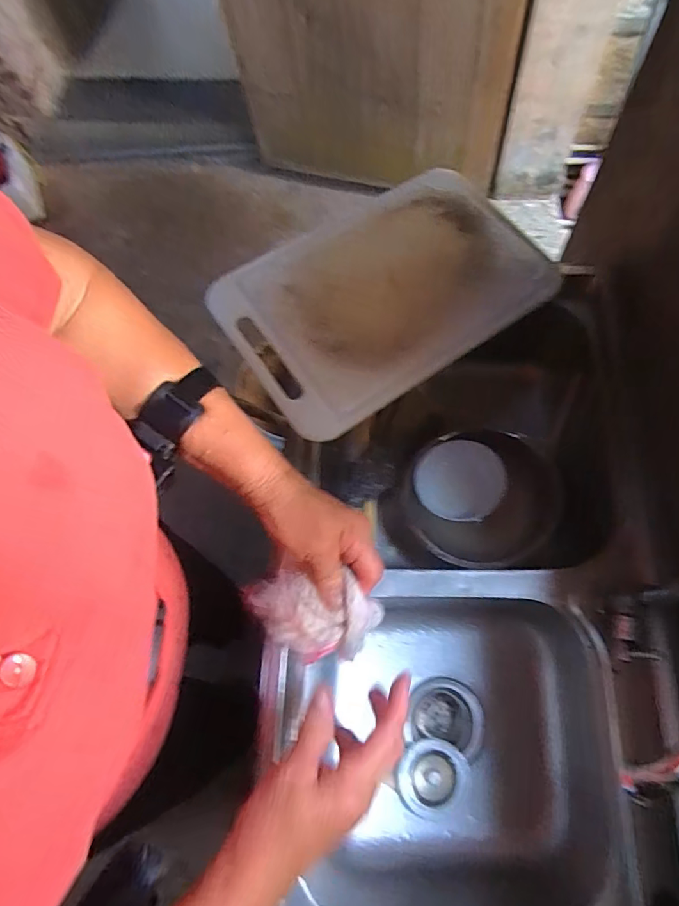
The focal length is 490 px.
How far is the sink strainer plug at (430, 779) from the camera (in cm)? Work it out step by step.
Edge pixels: (447, 744), (411, 810)
True size ≈ 9.3 cm
Size in pixels = √((447 − 411)² + (810 − 744)²) = 75 px
Distance from the camera = focal length × true size / size in pixels = 490 × 9.3 / 75 = 60.8 cm
